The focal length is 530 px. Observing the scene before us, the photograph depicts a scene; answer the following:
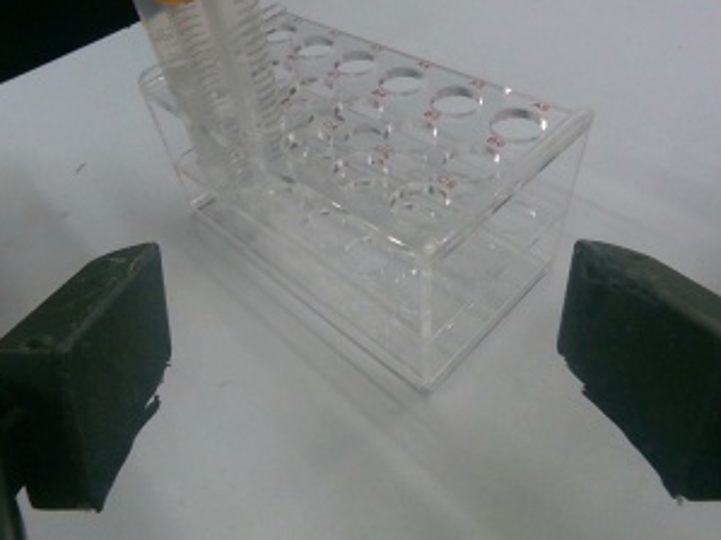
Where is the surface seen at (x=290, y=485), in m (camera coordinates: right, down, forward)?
(-0.023, 0.071, 0.171)

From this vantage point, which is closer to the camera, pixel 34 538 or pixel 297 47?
pixel 34 538

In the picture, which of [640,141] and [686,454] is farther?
[640,141]

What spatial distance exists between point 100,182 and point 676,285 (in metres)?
0.290

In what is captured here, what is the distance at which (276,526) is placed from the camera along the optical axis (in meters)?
0.162

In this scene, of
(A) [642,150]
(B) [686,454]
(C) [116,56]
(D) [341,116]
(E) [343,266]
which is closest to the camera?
(B) [686,454]

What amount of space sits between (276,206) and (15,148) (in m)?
0.232

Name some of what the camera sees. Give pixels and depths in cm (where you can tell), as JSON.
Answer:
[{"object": "clear acrylic rack", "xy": [396, 206]}, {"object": "held tube", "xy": [232, 85], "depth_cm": 17.5}]

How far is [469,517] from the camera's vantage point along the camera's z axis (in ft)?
0.527

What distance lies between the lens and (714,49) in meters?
0.317

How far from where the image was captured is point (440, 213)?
147 millimetres

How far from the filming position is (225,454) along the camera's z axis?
179 mm

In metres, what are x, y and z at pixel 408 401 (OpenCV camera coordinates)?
(0.017, 0.047, 0.187)

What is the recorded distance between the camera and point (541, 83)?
0.312 meters

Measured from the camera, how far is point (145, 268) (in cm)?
9.0

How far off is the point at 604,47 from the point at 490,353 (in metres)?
0.236

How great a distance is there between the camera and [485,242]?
0.230 metres

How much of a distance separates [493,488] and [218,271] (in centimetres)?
14.5
